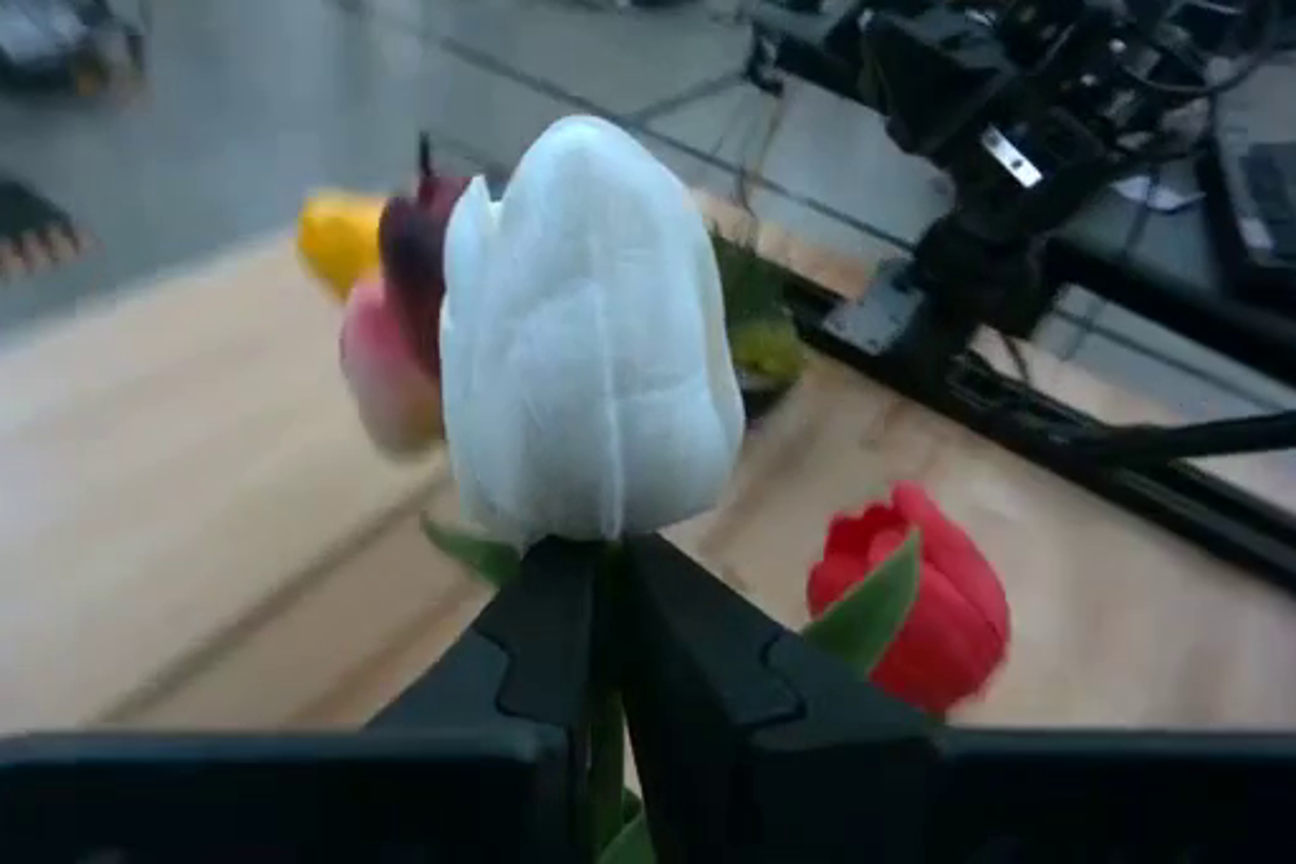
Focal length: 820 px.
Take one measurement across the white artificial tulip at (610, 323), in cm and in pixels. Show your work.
Actual span ≈ 3.5 cm
Opposite edges: (443, 354), (721, 304)
Apparent span = √((721 - 443)² + (354 - 304)²) = 282 px
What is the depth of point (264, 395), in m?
0.39
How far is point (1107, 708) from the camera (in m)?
0.51
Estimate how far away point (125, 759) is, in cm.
3.4
